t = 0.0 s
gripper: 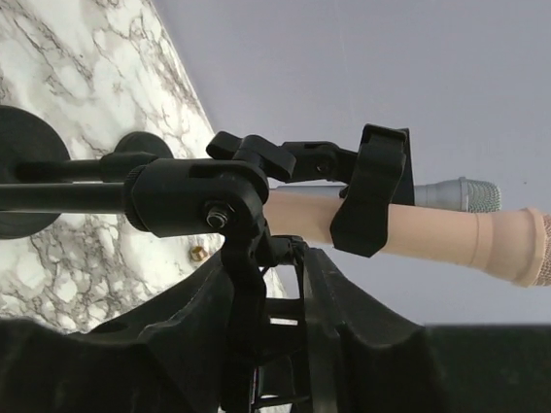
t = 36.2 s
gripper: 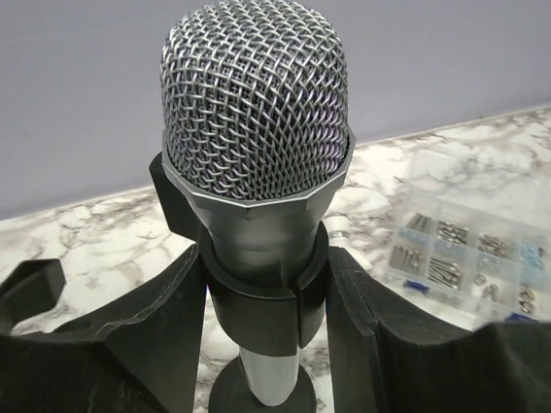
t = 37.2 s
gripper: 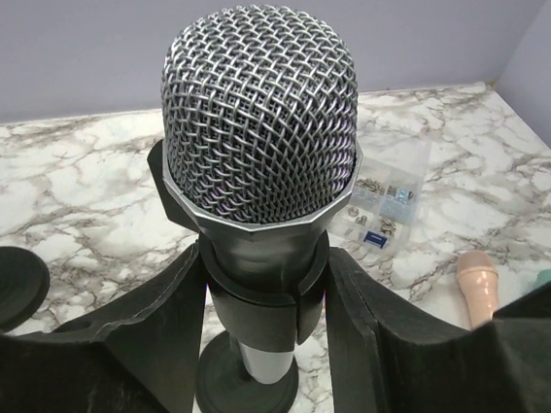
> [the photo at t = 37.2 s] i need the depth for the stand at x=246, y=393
approximately 38.4 cm
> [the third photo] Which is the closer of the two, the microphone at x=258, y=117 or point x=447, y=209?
the microphone at x=258, y=117
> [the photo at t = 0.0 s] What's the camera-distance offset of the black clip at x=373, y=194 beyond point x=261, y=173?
approximately 11.3 cm
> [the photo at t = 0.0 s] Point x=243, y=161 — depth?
approximately 10.9 cm
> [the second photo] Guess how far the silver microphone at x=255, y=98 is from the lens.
approximately 7.5 cm
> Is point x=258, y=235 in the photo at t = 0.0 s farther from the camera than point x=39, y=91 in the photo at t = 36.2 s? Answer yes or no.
no
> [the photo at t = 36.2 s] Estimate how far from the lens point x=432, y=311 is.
approximately 45.2 cm
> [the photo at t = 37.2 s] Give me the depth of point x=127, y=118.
approximately 64.3 cm
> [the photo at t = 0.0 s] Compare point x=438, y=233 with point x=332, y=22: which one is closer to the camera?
point x=438, y=233
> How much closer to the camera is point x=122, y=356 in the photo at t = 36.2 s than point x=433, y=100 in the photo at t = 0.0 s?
45.7 cm
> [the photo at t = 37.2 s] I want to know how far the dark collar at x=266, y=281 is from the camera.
approximately 11.7 cm
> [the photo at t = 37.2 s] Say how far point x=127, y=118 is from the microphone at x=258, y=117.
approximately 62.9 cm
